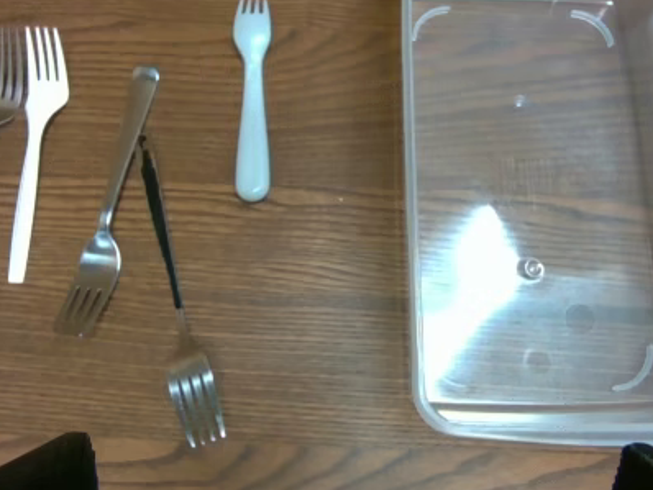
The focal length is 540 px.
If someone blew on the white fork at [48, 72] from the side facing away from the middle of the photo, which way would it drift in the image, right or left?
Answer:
Right
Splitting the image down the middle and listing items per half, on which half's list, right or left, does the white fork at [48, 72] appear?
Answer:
Left
